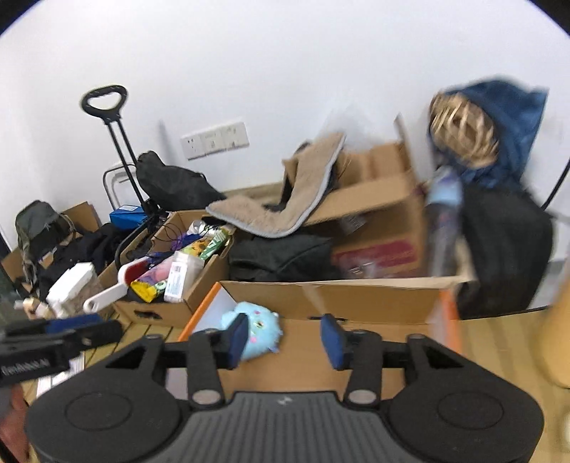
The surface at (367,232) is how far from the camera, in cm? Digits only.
48.8
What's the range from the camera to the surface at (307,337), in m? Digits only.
0.370
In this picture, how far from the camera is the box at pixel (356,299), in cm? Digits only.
34.8
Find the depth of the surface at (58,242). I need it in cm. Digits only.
107.5
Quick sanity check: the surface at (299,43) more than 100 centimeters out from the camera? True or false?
False.
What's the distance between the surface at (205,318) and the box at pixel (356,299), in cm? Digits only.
21.4
